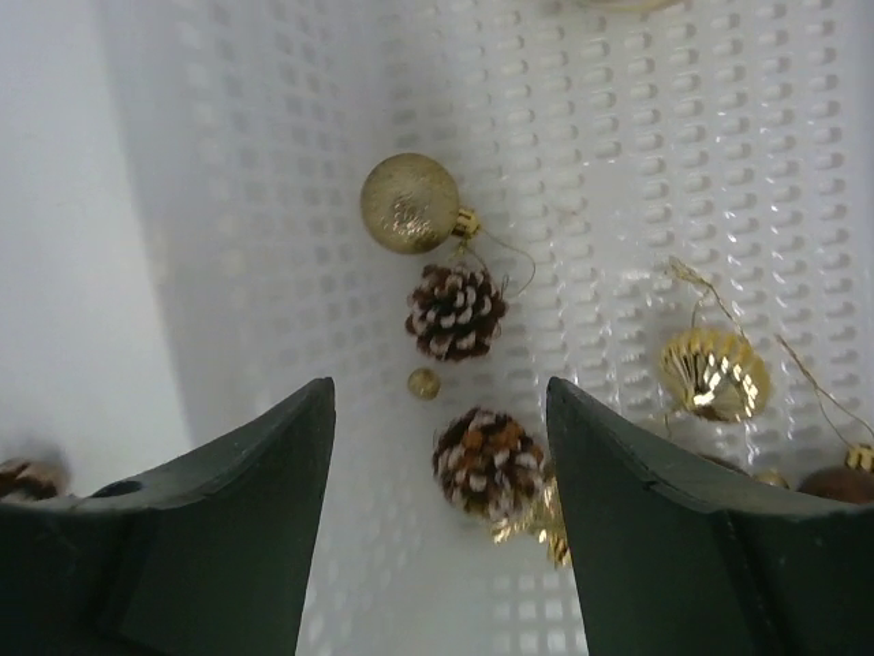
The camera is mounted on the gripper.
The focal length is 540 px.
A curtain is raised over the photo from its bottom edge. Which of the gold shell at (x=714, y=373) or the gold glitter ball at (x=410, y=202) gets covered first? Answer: the gold shell
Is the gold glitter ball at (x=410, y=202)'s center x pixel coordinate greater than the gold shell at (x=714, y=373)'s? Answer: no
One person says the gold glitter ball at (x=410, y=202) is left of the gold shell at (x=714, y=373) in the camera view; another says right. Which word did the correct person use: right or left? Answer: left
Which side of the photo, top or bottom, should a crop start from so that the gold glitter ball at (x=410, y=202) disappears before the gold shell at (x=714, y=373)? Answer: top
